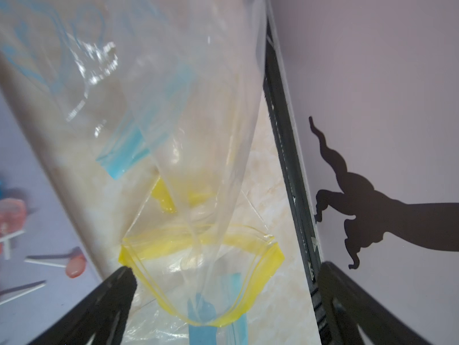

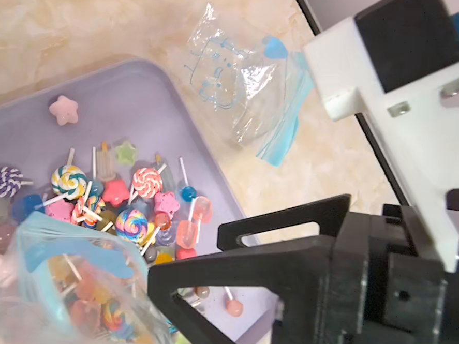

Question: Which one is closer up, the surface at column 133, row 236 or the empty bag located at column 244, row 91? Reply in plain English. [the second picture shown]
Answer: Weighing the surface at column 133, row 236 against the empty bag located at column 244, row 91 for camera distance, the nearer is the surface at column 133, row 236.

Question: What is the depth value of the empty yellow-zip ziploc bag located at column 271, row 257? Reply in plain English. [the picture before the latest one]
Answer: Looking through the camera, the empty yellow-zip ziploc bag located at column 271, row 257 is about 27.7 cm away.

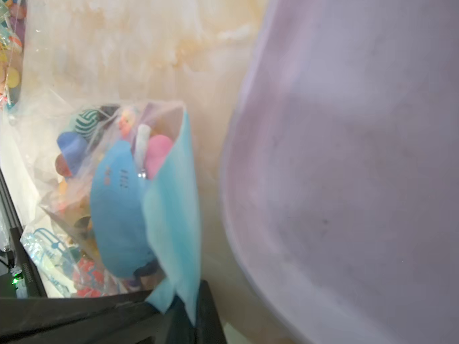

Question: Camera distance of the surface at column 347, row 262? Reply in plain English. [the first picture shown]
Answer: The distance from the camera to the surface at column 347, row 262 is 31.5 cm.

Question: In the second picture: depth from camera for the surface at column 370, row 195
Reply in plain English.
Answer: Measured from the camera, the surface at column 370, row 195 is 47.2 cm away.

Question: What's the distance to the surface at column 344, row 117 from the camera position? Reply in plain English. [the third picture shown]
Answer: Along the camera's viewing axis, the surface at column 344, row 117 is 6.2 cm out.

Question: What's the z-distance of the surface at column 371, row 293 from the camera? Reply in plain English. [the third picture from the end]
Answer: The surface at column 371, row 293 has a depth from the camera of 29.9 cm.

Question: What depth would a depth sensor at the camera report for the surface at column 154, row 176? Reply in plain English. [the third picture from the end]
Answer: Looking through the camera, the surface at column 154, row 176 is about 19.7 cm away.

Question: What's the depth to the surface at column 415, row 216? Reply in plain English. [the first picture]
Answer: The surface at column 415, row 216 sits 21.9 cm from the camera.

